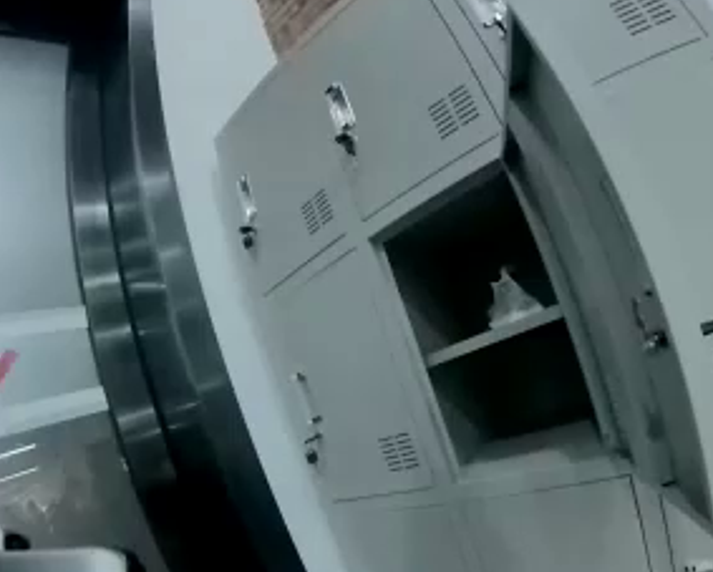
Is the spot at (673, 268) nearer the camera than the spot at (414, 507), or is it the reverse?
the spot at (673, 268)

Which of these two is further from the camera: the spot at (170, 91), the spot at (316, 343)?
the spot at (170, 91)

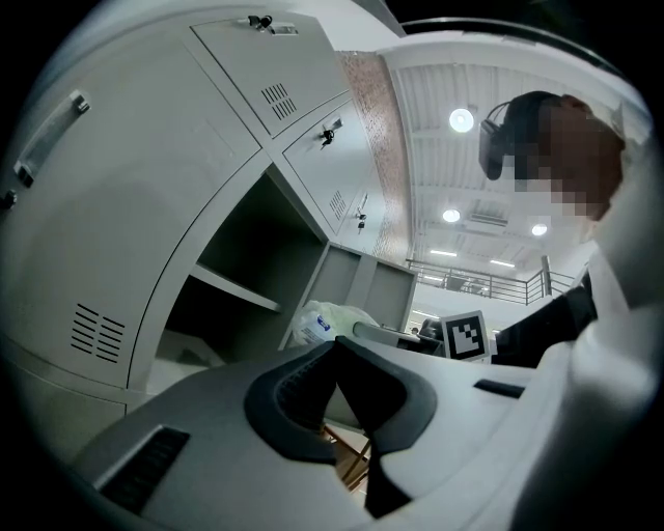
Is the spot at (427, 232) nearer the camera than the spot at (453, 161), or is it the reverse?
the spot at (453, 161)

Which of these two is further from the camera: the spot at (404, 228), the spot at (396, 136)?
the spot at (404, 228)

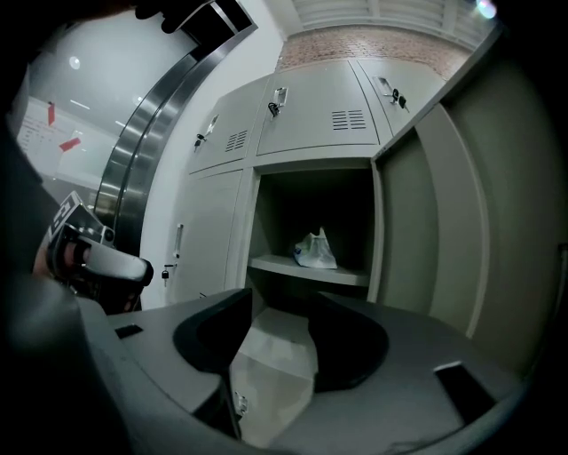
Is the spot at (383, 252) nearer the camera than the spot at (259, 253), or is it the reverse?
the spot at (383, 252)

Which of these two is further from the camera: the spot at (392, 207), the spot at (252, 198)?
the spot at (252, 198)

